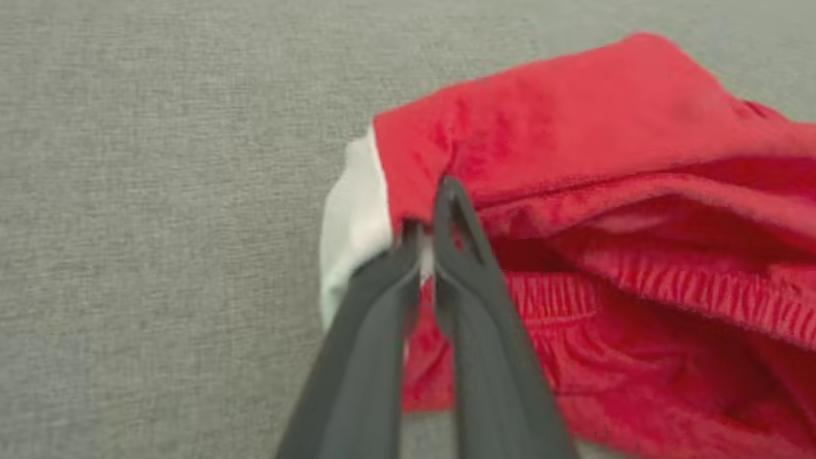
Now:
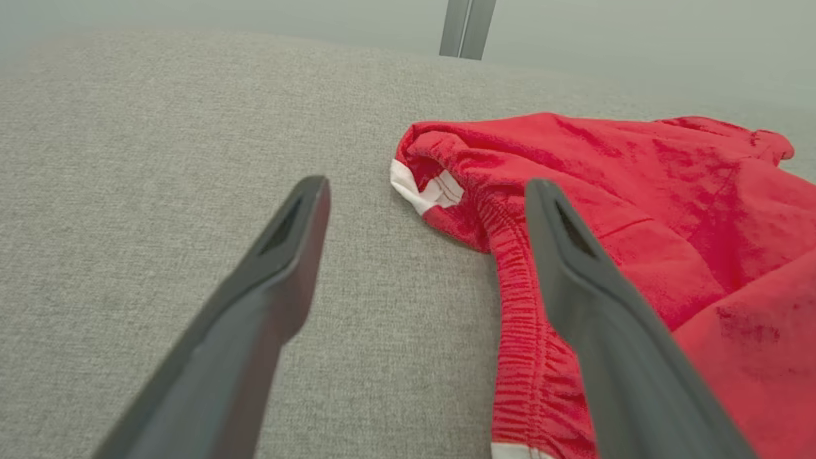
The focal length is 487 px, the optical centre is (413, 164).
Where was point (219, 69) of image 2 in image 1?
out of view
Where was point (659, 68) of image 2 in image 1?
out of view
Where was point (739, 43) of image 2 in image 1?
out of view
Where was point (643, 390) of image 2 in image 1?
on the gripper
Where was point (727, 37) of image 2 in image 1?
out of view
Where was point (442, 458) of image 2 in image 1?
out of view
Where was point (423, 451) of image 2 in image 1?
out of view
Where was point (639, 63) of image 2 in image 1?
out of view
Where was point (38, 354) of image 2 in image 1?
out of view
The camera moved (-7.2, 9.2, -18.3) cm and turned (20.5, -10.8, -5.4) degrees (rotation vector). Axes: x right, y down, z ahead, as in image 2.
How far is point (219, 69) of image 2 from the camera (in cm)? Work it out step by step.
Match in image 1: out of view, so can't triangulate
Depth: about 38.2 cm
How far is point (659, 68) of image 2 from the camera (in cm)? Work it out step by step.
Match in image 1: out of view, so can't triangulate
Depth: about 82.9 cm
